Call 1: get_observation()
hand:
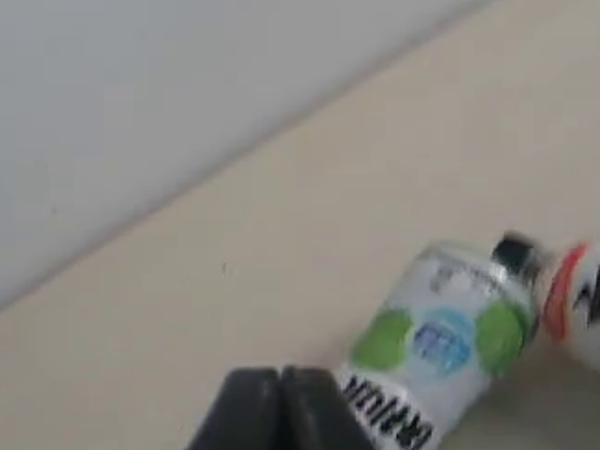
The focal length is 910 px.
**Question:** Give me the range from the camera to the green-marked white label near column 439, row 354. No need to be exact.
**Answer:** Roughly 41 centimeters

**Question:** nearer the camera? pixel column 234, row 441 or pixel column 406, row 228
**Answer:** Pixel column 234, row 441

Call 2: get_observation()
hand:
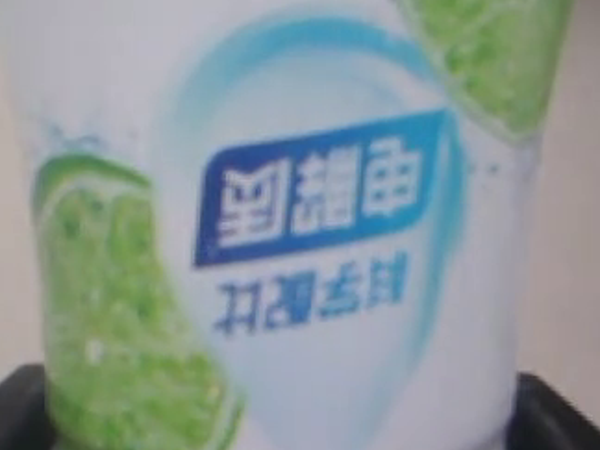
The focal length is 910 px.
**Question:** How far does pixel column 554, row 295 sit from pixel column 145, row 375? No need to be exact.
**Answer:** Roughly 23 centimeters

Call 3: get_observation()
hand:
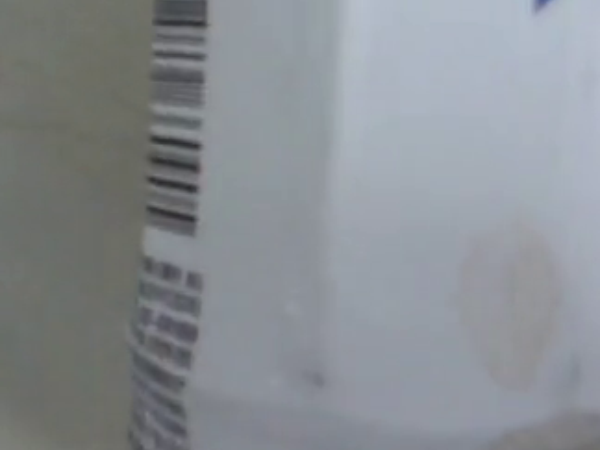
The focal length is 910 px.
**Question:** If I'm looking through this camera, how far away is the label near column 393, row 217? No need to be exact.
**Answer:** Roughly 8 centimeters

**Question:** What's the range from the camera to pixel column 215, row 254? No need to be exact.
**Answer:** Roughly 9 centimeters

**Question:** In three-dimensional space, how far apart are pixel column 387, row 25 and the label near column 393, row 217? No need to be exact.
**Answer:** Roughly 2 centimeters

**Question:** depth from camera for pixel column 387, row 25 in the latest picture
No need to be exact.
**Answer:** Roughly 8 centimeters

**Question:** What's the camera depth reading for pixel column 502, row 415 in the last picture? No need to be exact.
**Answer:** Roughly 9 centimeters

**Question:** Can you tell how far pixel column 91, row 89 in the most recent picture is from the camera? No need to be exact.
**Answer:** Roughly 14 centimeters

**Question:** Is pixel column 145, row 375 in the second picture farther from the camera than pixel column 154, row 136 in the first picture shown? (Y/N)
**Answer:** N

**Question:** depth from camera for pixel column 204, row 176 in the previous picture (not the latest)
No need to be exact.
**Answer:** Roughly 8 centimeters

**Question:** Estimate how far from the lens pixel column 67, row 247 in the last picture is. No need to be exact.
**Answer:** Roughly 14 centimeters

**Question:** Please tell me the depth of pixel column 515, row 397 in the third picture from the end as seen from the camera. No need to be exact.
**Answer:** Roughly 46 centimeters

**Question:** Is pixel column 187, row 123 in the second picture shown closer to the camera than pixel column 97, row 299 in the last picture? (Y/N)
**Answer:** Y

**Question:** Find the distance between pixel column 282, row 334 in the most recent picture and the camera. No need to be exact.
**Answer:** Roughly 9 centimeters

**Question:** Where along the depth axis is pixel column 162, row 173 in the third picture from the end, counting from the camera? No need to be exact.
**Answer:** Roughly 58 centimeters

